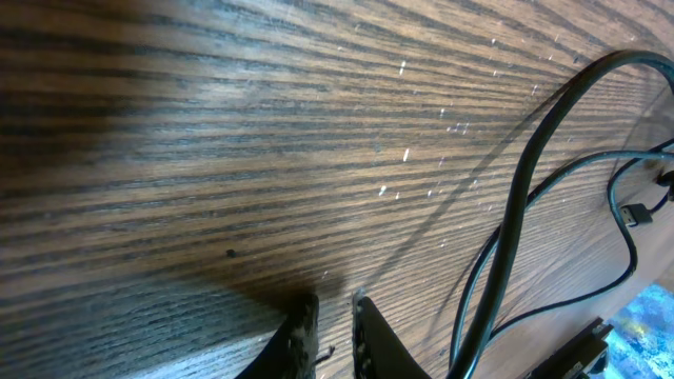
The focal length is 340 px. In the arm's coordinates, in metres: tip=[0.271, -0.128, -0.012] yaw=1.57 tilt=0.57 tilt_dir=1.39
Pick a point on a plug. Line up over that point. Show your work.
Plug: at (635, 214)
Going straight down, the gripper lands at: (326, 300)
Gap right in the image: about 0.273 m
Gap up in the image: about -0.072 m (measured in the arm's xy plane; from this camera angle, the point appears above the landing spot)
Image right, in the arm's axes = (cos(yaw), sin(yaw)) = (cos(1.57), sin(1.57)) = (0.001, 1.000)
Image up, in the arm's axes = (-sin(yaw), cos(yaw)) = (-1.000, 0.001)
Move = gap right * image right + gap up * image up = 0.273 * (0.001, 1.000) + (-0.072) * (-1.000, 0.001) = (0.072, 0.273) m
Goal = tip + move = (0.271, -0.128) + (0.072, 0.273) = (0.343, 0.145) m
Distance to move = sqrt(0.072^2 + 0.273^2) = 0.282 m
Lined up already (within 0.02 m)? 0.282 >= 0.02, so no
